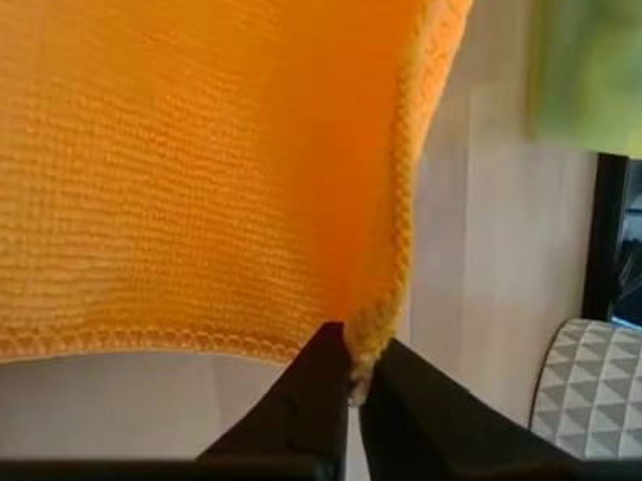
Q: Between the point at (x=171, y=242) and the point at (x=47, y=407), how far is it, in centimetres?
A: Approximately 3.8 cm
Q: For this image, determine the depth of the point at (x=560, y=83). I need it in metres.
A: Approximately 0.253 m
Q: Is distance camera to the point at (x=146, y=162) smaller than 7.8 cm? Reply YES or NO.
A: NO
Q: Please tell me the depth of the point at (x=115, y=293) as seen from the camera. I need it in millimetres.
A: Approximately 99 mm
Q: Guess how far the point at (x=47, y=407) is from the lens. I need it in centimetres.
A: Approximately 9.5 cm
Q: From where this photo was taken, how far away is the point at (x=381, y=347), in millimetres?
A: Approximately 89 mm
